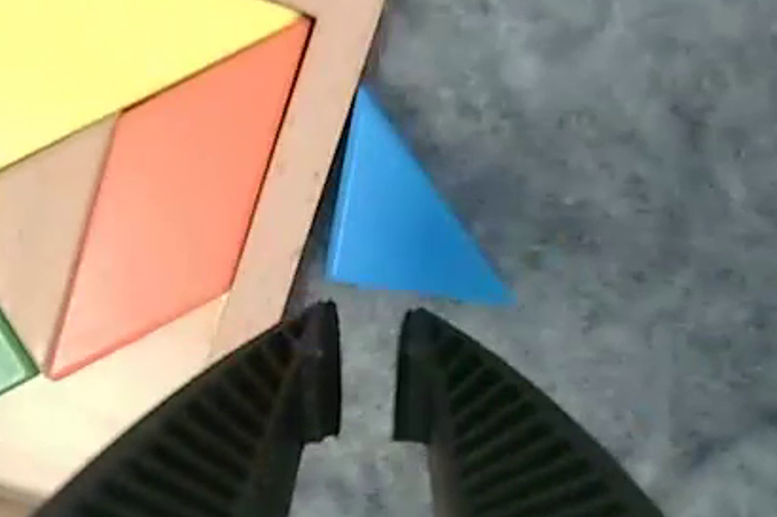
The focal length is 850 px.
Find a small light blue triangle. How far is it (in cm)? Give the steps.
Position in the image: (389, 230)
Opposite edges: (326, 269), (438, 191)
Apparent size = sqrt((438 - 326)**2 + (269 - 191)**2) = 136 px
True size ~ 2.4 cm
Distance = focal length * true size / apparent size = 850 * 2.4 / 136 = 15.0 cm
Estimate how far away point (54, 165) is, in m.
0.142
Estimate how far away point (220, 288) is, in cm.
14.7
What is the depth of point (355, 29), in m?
0.143
